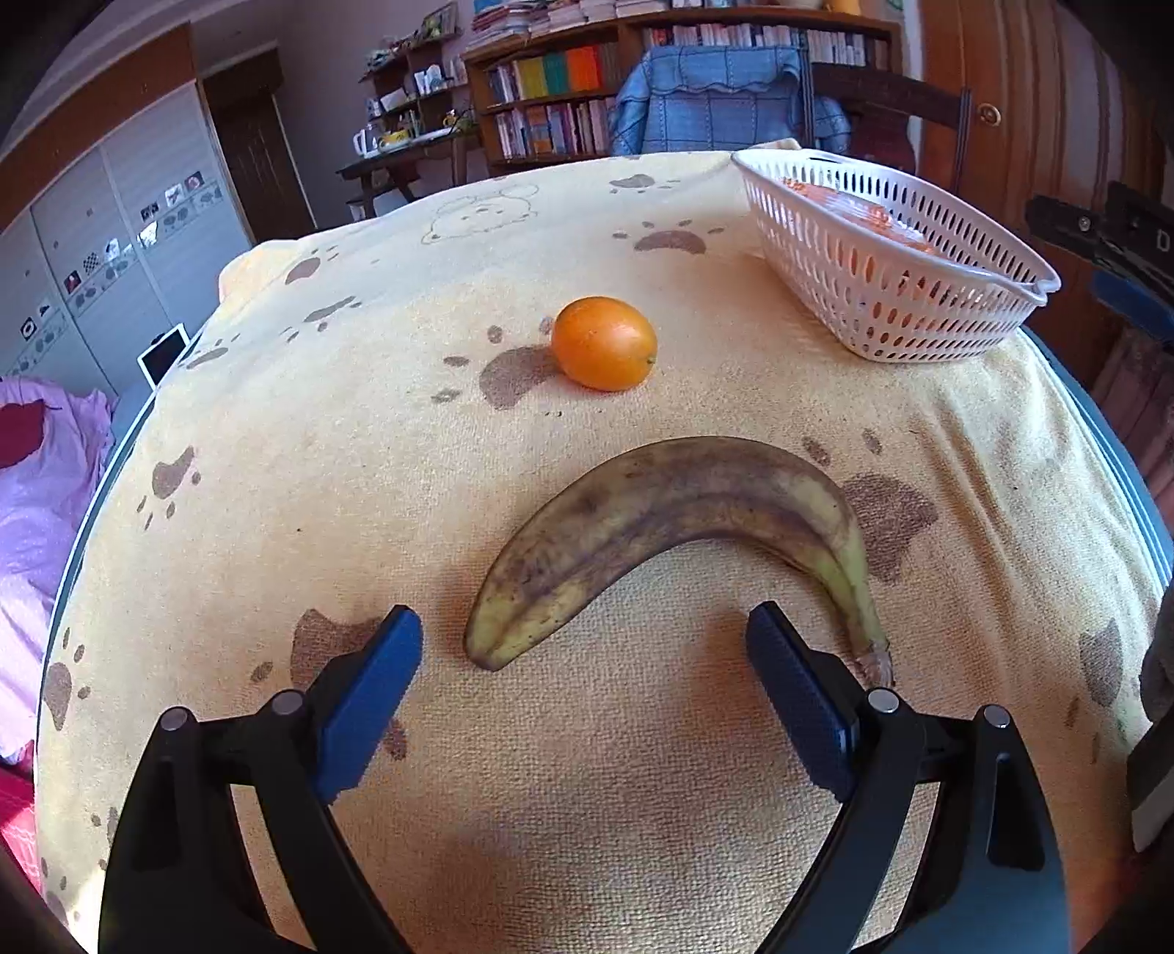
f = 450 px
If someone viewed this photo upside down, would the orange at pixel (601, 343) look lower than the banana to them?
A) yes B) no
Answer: A) yes
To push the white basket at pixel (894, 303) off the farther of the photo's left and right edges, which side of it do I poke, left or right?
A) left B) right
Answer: B) right
